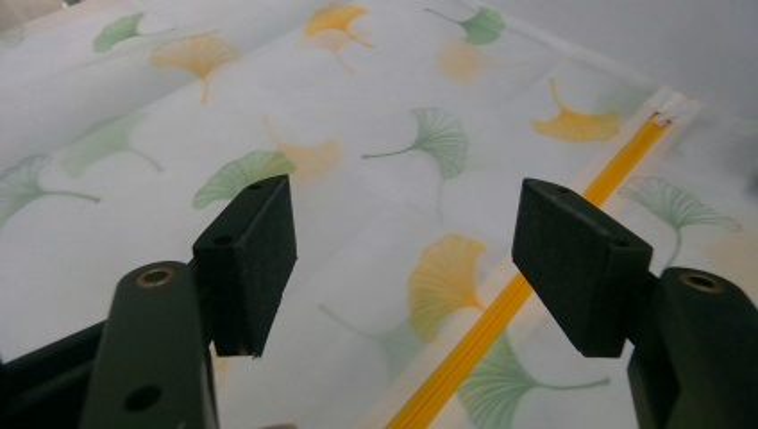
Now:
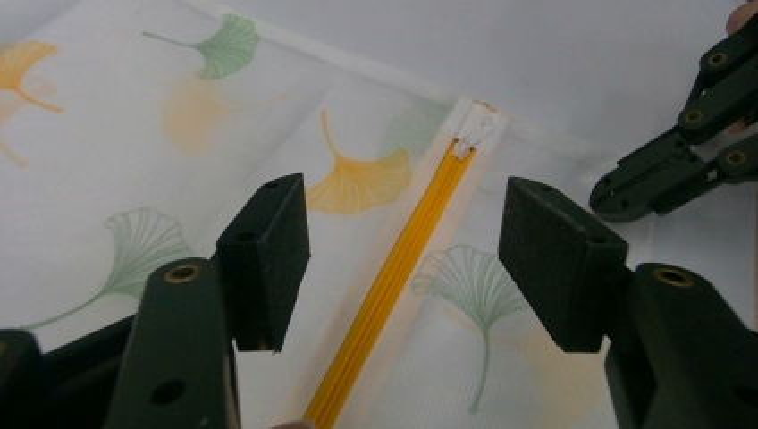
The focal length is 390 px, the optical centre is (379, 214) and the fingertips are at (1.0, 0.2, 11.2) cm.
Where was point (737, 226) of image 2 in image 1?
out of view
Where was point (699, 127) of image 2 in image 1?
out of view
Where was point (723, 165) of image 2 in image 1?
out of view
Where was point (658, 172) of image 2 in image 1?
out of view
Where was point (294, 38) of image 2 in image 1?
[529, 29]
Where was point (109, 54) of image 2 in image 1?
[402, 19]
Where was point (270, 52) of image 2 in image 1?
[512, 35]
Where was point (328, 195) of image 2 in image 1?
[556, 128]
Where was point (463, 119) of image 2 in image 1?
[663, 100]
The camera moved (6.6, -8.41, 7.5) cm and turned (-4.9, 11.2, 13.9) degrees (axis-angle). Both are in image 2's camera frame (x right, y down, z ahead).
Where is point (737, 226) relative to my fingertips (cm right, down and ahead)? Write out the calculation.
Match in image 1: out of view, so can't triangulate
Depth by eye ~ 18.1 cm
Right of the camera ~ 16.8 cm
Down from the camera ~ 0.5 cm
Offset = (right, down, depth) - fingertips = (16.8, 0.5, 18.1) - (1.0, 0.2, 11.2) = (15.8, 0.3, 6.9) cm
Between the fingers? no
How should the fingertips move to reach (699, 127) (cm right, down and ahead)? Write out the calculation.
Match in image 1: out of view, so can't triangulate
Depth by eye ~ 14.4 cm
Right of the camera ~ 12.0 cm
Down from the camera ~ -3.3 cm
Offset = (right, down, depth) - fingertips = (12.0, -3.3, 14.4) - (1.0, 0.2, 11.2) = (11.0, -3.5, 3.2) cm
Between the fingers? no
